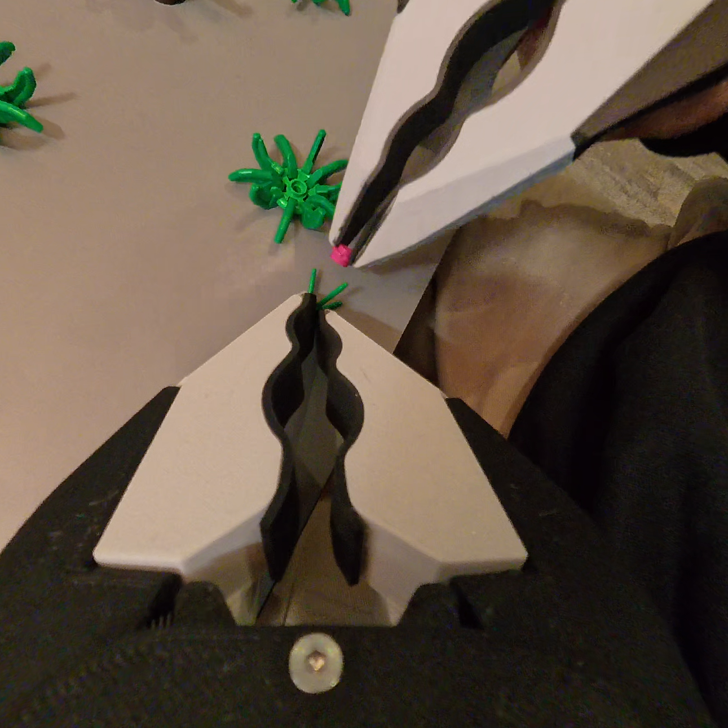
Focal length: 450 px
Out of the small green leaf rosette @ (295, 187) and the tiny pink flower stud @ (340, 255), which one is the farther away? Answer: small green leaf rosette
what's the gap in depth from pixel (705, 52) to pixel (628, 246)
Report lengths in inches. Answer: 4.9
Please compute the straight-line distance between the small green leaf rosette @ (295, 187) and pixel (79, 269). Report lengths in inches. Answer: 3.1
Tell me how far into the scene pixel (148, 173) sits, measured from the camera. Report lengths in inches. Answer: 5.8
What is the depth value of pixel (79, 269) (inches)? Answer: 5.2
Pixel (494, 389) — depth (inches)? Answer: 7.4
